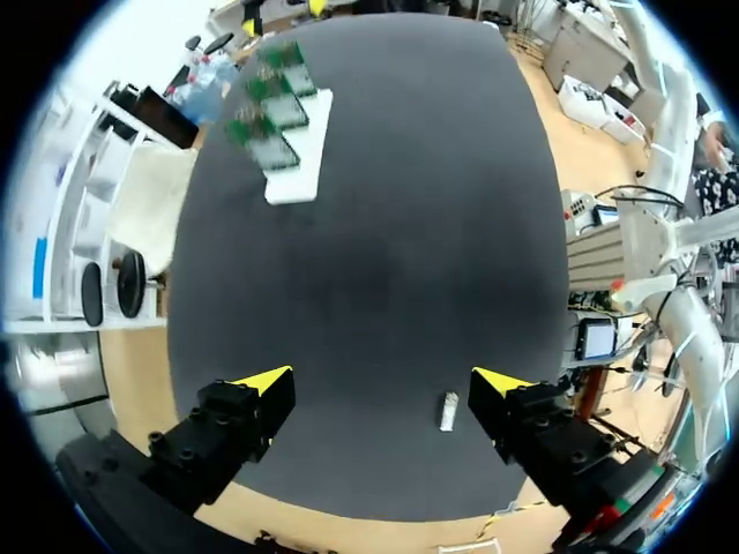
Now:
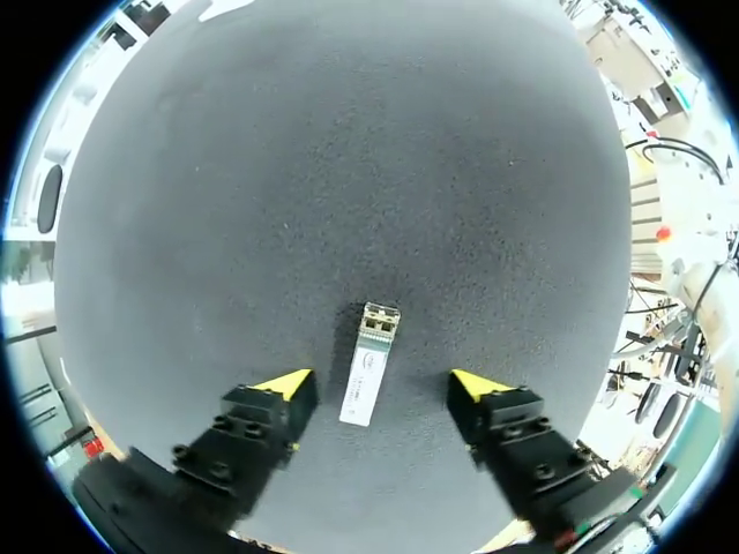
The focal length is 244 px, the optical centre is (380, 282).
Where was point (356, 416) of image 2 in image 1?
[447, 428]
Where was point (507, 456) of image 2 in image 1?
on the gripper
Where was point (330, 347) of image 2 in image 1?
[437, 409]
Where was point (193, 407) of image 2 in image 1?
[375, 447]
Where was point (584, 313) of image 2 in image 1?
[531, 376]
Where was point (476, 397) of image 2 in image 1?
on the gripper
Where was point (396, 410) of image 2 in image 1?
[460, 424]
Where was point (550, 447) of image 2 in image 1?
on the gripper
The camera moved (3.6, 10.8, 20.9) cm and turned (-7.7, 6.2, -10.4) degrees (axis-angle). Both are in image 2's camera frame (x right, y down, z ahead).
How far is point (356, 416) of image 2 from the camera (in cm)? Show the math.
In image 1: (447, 428)
Lens distortion: too large to triangulate
Depth by eye: about 9.7 cm
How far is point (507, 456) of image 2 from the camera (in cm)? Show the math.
In image 1: it moves with the camera, so can't triangulate
Depth by eye: about 4.9 cm
